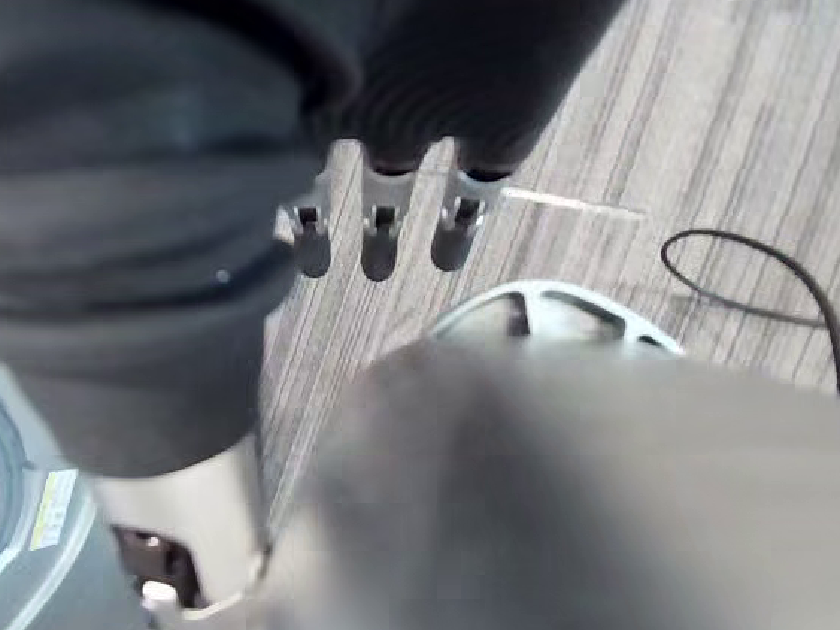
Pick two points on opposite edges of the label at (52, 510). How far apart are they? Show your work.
Actual size ~ 9.1 cm
Opposite edges: (42, 548), (63, 470)
Size in the image = sqrt((63 - 42)**2 + (548 - 470)**2) = 81 px
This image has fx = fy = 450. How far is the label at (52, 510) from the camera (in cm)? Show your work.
Distance = focal length * actual size / size in the image = 450 * 9.1 / 81 = 50.6 cm
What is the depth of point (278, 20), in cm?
3.8
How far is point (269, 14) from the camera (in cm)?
3.7
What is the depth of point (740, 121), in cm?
50.7
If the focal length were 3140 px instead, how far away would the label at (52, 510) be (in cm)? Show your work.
Distance = focal length * actual size / size in the image = 3140 * 9.1 / 81 = 352.8 cm
